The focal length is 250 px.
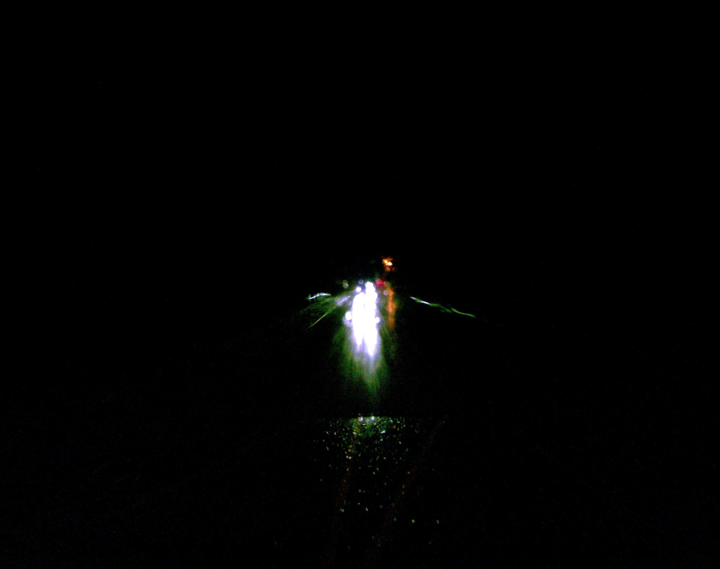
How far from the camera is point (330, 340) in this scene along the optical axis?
770cm

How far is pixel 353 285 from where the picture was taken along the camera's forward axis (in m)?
67.1

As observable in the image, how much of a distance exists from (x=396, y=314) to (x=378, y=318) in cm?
157

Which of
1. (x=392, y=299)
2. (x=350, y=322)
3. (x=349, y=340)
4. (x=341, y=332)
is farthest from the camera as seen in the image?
(x=392, y=299)

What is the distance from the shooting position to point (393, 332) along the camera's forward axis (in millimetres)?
8838

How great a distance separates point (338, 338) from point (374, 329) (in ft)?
6.00

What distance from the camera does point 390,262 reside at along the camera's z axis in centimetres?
6821

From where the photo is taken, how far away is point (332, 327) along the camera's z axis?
10.0 m

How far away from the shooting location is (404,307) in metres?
17.2

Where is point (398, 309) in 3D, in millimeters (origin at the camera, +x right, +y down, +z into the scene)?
(2318, 1414, 15828)

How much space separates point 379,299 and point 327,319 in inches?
536

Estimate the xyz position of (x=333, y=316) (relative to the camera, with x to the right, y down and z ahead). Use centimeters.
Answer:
(-146, 154, 1329)

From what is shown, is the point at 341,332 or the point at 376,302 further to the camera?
the point at 376,302

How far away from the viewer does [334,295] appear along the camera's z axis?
3423 cm

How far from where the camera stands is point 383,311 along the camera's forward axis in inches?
598

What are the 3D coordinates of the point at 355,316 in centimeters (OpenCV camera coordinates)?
(-30, 152, 1336)

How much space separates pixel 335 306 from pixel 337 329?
8.46 metres

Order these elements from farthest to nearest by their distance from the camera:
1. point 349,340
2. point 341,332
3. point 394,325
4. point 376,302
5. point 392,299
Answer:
1. point 392,299
2. point 376,302
3. point 394,325
4. point 341,332
5. point 349,340

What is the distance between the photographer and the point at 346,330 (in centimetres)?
930

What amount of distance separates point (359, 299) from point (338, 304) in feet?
22.6

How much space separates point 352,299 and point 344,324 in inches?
624

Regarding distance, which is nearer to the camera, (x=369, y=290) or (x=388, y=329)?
(x=388, y=329)

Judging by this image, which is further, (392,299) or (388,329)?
(392,299)
